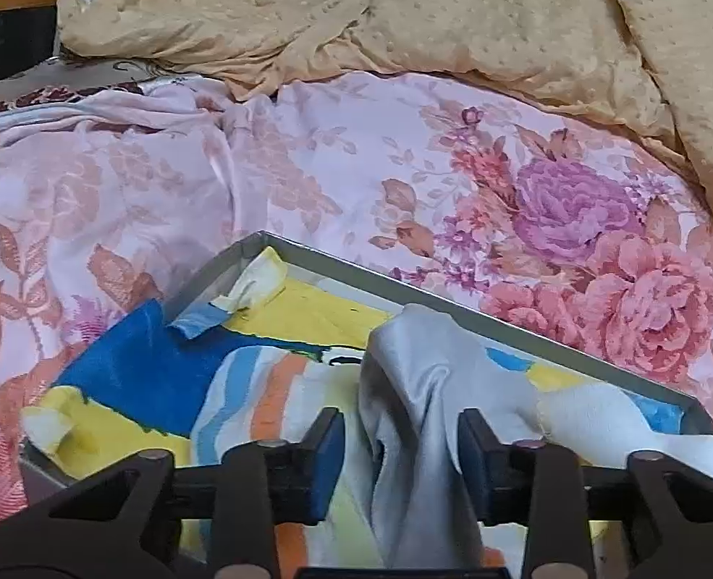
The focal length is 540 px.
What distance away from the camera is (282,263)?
1.161 feet

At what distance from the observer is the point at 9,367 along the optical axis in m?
0.193

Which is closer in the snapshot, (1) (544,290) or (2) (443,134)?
(1) (544,290)

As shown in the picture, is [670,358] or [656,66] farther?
[656,66]

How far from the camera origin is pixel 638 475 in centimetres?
8.4

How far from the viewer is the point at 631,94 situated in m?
0.493

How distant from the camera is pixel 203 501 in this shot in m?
0.091

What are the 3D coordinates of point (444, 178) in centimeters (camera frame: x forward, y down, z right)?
(45.2, -9.5, 7.4)

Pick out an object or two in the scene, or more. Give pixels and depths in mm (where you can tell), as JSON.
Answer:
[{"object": "pink floral bedspread", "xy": [33, 197], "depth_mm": 243}, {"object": "white cloth", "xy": [613, 419]}, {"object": "grey cloth", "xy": [433, 409]}, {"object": "grey tray", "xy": [520, 339], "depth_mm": 362}]

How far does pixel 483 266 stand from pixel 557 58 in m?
0.253

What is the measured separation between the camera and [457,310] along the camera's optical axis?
362 millimetres

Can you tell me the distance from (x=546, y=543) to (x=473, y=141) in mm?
467

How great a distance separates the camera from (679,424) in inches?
13.58

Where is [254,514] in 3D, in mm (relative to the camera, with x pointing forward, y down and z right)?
(77, 34, -16)

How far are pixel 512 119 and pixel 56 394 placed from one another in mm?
469

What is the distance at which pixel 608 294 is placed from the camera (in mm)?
428

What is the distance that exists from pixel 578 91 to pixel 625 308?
0.236m
